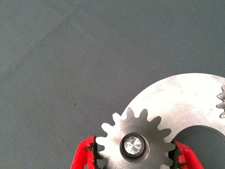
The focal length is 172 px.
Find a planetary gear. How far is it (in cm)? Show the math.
Position in the image: (135, 148)
Edge pixels: (100, 155), (167, 142)
Size in pixels = sqrt((167 - 100)^2 + (155 - 142)^2) = 68 px
True size: about 3.4 cm
Depth = focal length * true size / size in pixels = 172 * 3.4 / 68 = 8.6 cm
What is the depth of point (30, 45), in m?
0.159
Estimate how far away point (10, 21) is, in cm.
16.7
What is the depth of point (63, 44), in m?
0.157
